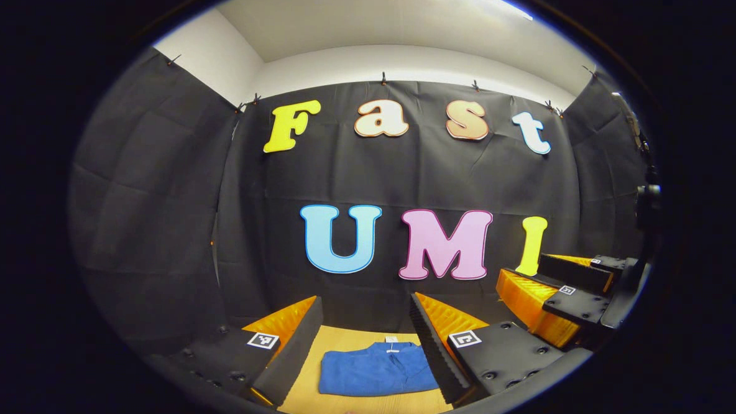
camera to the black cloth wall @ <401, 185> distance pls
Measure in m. 0.781 m
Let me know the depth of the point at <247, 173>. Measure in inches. 33.9 in
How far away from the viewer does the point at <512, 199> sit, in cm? 67.1 cm
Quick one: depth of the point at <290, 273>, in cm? 81.0 cm
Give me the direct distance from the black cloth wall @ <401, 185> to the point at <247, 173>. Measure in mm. 752 mm
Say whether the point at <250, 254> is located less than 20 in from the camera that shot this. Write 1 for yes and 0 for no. 0
